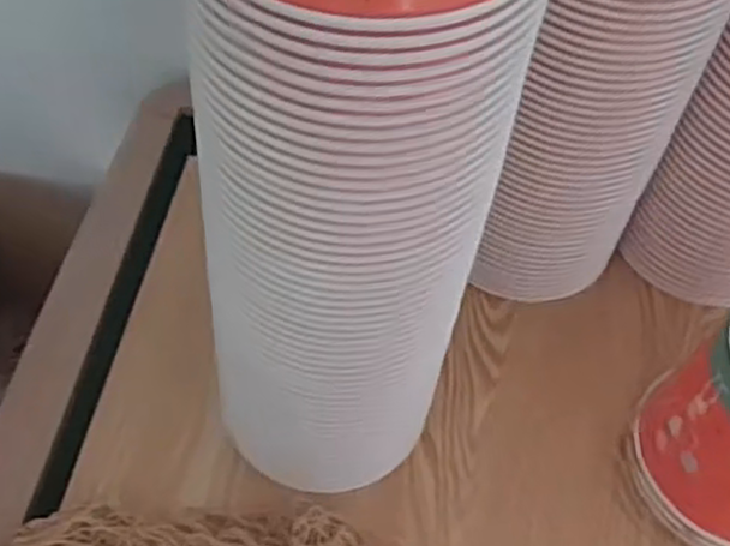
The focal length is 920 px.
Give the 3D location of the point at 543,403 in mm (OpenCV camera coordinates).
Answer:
(144, 107, 750)

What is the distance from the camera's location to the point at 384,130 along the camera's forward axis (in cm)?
45.7

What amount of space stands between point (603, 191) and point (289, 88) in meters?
0.364

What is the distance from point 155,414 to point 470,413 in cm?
25.2

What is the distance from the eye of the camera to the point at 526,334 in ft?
2.594

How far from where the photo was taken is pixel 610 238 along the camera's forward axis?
792mm

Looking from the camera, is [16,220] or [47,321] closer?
[47,321]

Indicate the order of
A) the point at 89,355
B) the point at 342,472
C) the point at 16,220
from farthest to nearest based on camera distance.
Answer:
the point at 16,220 > the point at 89,355 > the point at 342,472

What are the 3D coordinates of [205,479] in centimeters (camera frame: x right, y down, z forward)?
(-12.2, 15.8, 68.3)

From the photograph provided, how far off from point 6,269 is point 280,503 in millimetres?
672

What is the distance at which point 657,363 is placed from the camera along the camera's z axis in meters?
0.784

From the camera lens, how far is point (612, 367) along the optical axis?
77.7 cm

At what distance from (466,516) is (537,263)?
0.223 m

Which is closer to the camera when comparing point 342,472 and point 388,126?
point 388,126

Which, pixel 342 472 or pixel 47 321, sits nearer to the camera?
pixel 342 472

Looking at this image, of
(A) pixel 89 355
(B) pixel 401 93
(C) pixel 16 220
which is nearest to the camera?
(B) pixel 401 93

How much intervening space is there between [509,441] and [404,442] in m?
0.090

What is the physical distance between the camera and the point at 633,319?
2.673 feet

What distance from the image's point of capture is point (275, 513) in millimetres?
661

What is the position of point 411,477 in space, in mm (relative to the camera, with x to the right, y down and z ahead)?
(35, 157, 696)

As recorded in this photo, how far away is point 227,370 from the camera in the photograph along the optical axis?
2.114 ft

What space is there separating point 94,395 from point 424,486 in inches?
10.74

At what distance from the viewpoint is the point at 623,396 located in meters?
0.757
